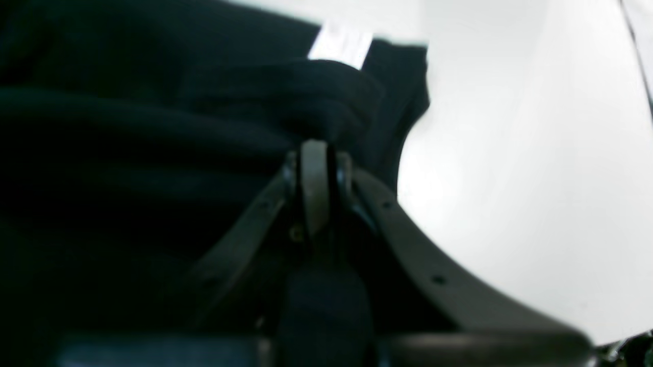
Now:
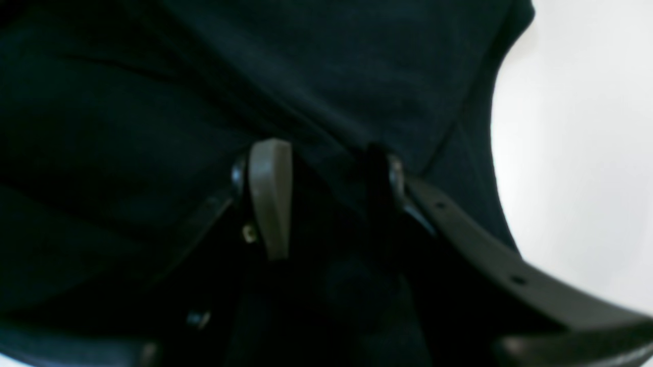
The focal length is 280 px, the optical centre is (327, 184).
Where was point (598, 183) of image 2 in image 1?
[460, 154]
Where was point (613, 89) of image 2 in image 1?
[473, 90]
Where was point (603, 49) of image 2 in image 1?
[467, 62]
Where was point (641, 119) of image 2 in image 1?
[491, 111]
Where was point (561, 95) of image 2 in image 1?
[437, 92]
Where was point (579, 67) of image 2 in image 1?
[450, 74]
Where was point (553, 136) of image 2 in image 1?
[430, 121]
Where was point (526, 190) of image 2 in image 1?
[410, 157]
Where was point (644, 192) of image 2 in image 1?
[492, 162]
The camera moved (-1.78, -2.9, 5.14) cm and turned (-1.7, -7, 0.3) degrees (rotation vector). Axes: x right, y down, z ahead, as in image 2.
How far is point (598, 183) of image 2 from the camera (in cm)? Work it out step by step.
In image 1: (460, 154)
Lens distortion: small
With the camera's turn undone = (460, 154) rotated by (1.7, 7, -0.3) degrees = (505, 142)
Shift in x = 505 - 598 = -93 px
Pixels from centre = 505 - 327 = 178 px
Depth = (focal length * move right - pixels from centre * move ahead) / shift = (280 * (-1.78) - 178 * 5.14) / (-93) = (-498.4 - 914.92) / (-93) = -1413.32 / (-93) = 15.2 cm
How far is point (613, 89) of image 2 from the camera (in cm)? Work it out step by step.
In image 1: (473, 90)
Lens distortion: small
With the camera's turn undone = (473, 90) rotated by (1.7, 7, -0.3) degrees = (521, 72)
Shift in x = 521 - 613 = -92 px
Pixels from centre = 521 - 327 = 194 px
Depth = (focal length * move right - pixels from centre * move ahead) / shift = (280 * (-1.78) - 194 * 5.14) / (-92) = (-498.4 - 997.16) / (-92) = -1495.56 / (-92) = 16.3 cm
